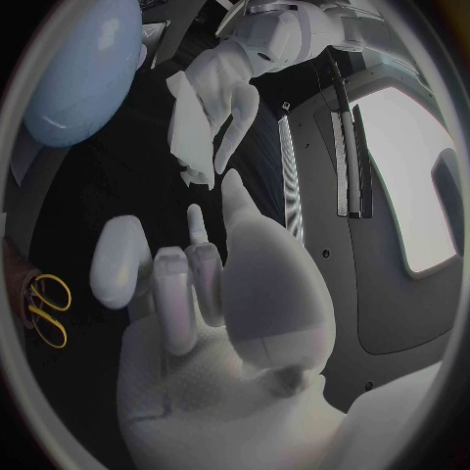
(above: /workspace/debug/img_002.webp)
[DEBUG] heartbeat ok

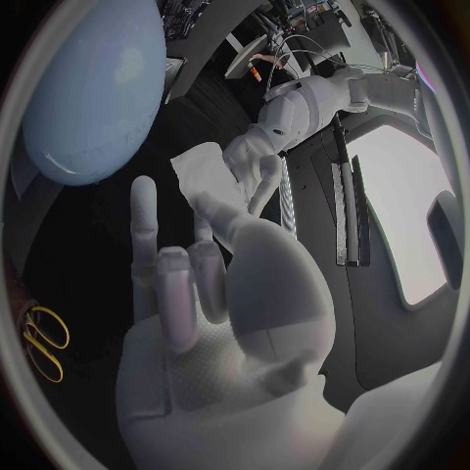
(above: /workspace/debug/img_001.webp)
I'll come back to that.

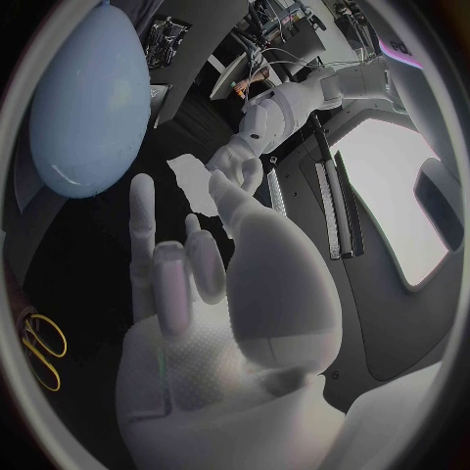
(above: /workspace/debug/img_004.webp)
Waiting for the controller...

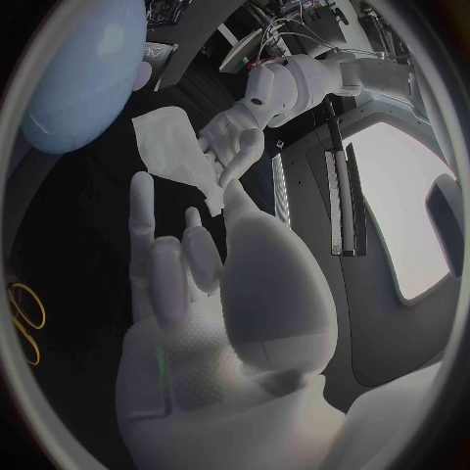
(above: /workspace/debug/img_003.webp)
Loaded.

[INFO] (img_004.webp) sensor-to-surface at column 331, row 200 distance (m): 0.45
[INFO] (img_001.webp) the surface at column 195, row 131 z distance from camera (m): 0.93
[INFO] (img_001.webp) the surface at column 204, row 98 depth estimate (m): 1.18
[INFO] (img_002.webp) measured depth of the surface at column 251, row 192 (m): 1.16
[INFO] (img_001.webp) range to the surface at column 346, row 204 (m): 0.40
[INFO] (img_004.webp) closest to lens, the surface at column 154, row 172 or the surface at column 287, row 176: surface at column 154, row 172
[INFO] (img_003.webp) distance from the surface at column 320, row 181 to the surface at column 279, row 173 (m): 0.87
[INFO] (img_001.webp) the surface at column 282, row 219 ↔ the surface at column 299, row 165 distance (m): 0.95
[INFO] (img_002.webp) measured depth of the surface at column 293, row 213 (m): 1.53
